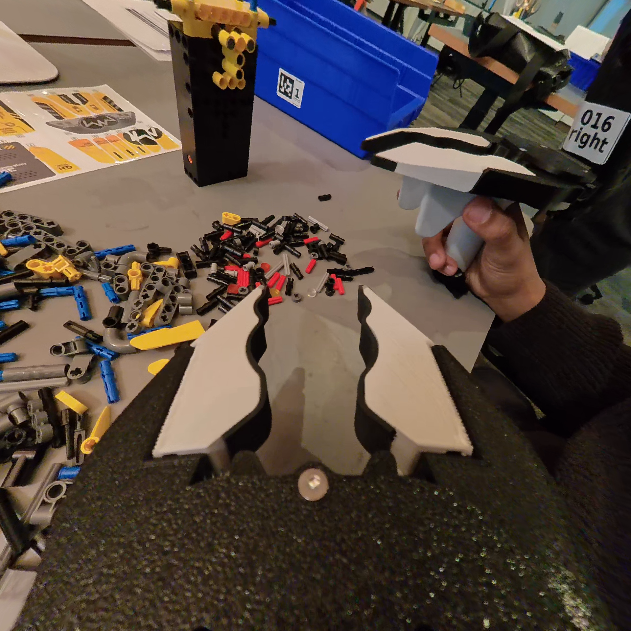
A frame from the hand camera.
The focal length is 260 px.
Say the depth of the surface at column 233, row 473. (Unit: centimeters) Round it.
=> 6 centimeters
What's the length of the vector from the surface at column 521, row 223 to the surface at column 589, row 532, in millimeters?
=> 206 millimeters
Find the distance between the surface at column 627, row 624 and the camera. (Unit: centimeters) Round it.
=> 12 centimeters
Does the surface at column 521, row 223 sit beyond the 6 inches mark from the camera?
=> yes
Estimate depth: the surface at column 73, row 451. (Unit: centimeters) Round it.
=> 12 centimeters
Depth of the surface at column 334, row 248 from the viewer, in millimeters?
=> 252 millimeters
